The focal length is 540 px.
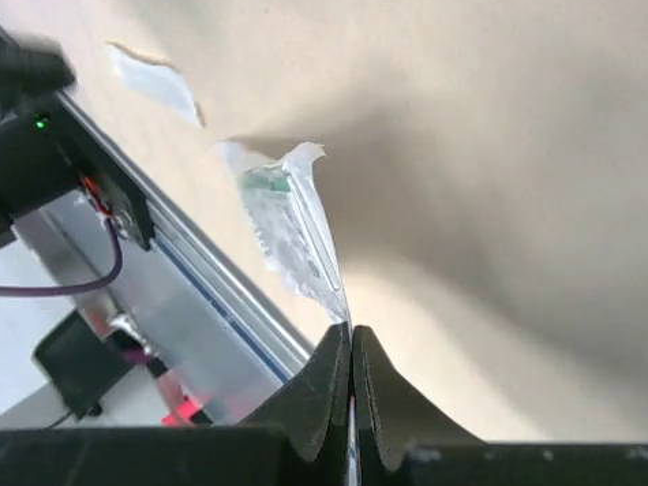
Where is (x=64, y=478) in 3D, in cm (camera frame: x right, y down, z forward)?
(-1.6, 1.4, 3.2)

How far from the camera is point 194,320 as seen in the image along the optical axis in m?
0.446

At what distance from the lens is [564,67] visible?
0.294 ft

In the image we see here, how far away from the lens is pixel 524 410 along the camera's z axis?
0.500 feet

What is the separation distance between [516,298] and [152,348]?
73.1 centimetres

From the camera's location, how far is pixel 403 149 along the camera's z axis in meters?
0.133

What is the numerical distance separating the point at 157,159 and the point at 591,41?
0.800 feet

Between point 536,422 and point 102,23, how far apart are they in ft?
0.777

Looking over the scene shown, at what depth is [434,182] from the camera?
13.1 cm

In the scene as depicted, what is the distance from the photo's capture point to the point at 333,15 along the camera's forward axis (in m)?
0.127

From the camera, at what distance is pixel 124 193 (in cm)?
36.3

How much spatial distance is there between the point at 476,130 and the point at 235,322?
0.274 meters

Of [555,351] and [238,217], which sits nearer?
[555,351]

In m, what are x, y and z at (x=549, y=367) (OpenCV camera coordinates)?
(0.058, 0.032, 0.134)

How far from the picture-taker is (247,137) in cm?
19.4

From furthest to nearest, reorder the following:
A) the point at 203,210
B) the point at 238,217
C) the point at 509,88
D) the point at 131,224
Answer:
the point at 131,224
the point at 203,210
the point at 238,217
the point at 509,88

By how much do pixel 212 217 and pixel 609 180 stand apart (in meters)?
0.207

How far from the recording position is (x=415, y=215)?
14.4 cm

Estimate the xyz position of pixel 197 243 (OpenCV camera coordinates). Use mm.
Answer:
(-76, 1, 329)

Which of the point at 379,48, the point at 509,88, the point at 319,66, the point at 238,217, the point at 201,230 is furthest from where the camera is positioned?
the point at 201,230

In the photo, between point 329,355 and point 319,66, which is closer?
point 329,355

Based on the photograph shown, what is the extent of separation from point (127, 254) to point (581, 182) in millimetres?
477

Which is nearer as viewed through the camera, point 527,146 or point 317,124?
point 527,146
